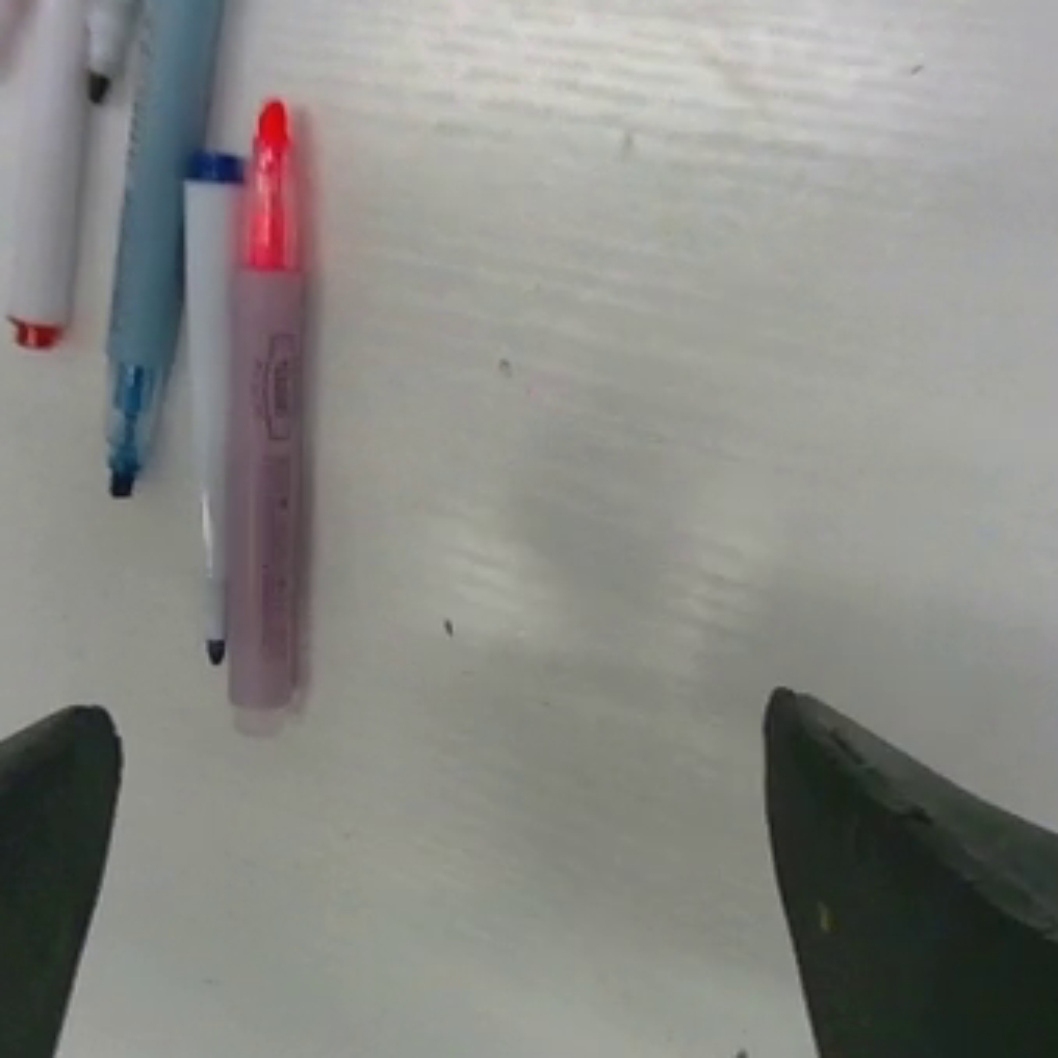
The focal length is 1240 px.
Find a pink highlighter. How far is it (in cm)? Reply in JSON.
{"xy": [269, 298], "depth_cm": 19.8}
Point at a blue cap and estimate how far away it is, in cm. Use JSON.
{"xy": [213, 166], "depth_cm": 19.7}
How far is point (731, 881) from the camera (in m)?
0.200
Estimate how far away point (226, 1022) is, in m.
0.252
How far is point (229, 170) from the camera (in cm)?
19.8
